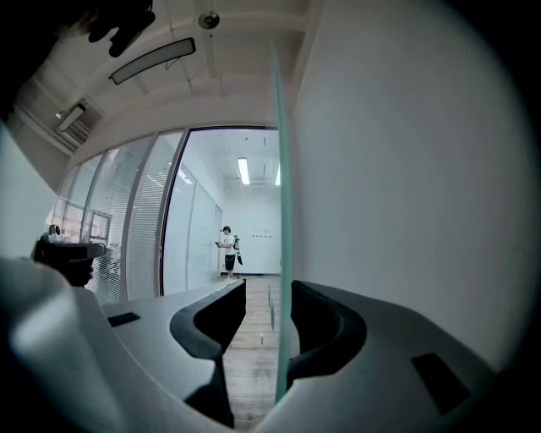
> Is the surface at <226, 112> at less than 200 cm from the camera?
yep
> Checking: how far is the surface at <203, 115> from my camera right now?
Looks like 117.6 cm.
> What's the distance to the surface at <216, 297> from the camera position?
6.8 cm or so.
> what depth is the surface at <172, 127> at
111.4 cm.
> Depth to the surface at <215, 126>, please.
116.0 cm, roughly.
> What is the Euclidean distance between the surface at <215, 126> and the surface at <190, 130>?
Just about 31.2 cm.
